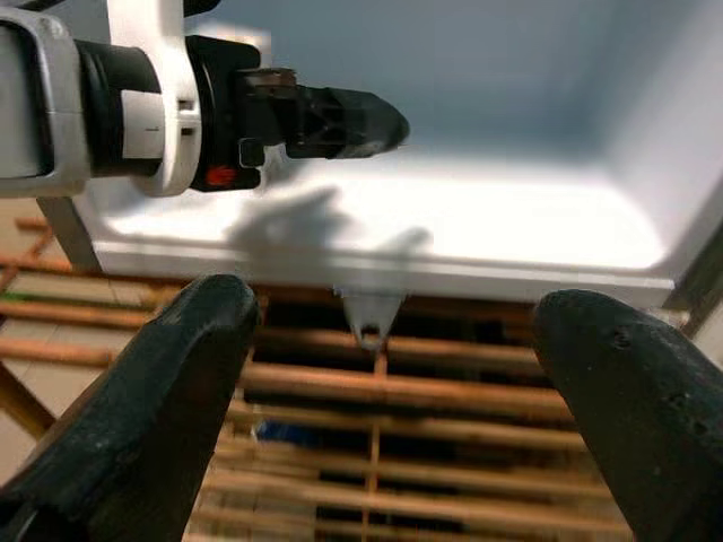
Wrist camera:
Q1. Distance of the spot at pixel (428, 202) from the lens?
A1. 31.4 cm

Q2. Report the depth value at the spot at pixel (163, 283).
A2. 30.4 cm

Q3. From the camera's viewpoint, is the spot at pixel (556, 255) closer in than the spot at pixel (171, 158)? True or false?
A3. False

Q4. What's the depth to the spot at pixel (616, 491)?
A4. 7.7 cm

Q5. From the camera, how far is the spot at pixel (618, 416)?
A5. 7.4 cm

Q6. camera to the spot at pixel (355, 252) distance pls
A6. 28.0 cm

